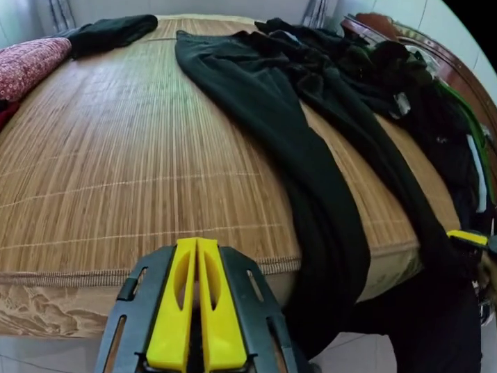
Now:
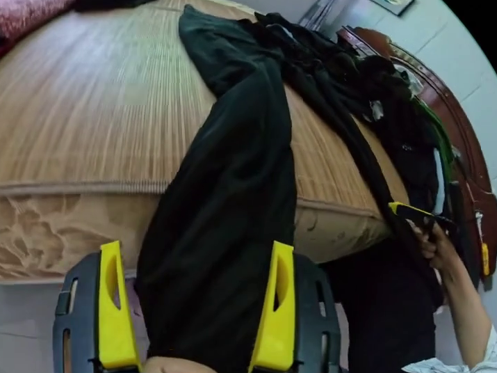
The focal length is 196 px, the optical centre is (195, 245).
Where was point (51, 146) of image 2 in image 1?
[48, 233]
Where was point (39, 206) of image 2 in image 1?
[46, 292]
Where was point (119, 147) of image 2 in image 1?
[109, 231]
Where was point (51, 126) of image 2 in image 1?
[48, 209]
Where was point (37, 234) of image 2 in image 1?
[51, 313]
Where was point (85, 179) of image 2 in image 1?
[79, 270]
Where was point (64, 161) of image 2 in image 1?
[60, 250]
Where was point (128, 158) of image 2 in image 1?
[117, 243]
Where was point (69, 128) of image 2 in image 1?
[63, 211]
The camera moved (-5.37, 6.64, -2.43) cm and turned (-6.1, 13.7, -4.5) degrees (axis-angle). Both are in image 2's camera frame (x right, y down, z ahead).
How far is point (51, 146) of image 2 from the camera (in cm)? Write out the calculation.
Same point in image 1: (48, 233)
Lens distortion: too large to triangulate
Depth ≈ 17.7 cm
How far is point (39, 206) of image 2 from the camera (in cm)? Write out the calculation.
Same point in image 1: (46, 292)
Lens distortion: too large to triangulate
Depth ≈ 17.3 cm
